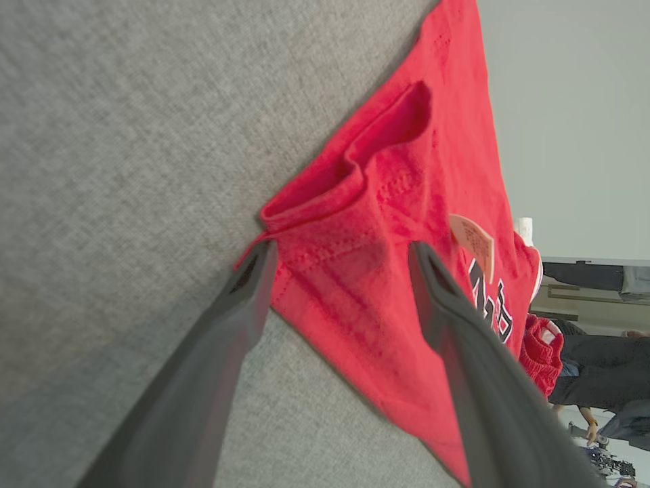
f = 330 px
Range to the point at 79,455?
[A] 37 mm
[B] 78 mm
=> B
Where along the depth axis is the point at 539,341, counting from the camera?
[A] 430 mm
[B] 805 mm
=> A
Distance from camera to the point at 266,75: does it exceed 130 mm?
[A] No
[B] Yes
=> A
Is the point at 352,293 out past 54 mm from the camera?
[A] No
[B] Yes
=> B
